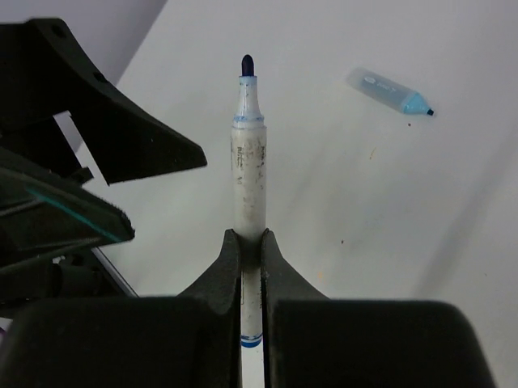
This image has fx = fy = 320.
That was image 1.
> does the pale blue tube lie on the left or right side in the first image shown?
right
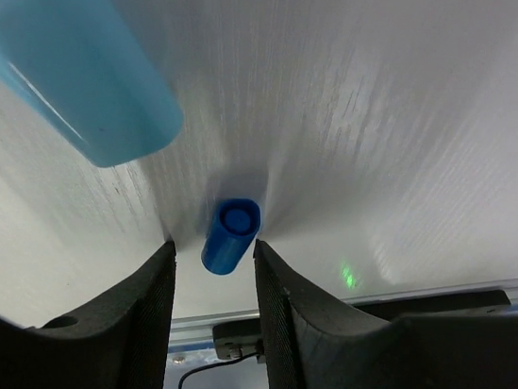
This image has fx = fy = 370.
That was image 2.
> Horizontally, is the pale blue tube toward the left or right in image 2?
left
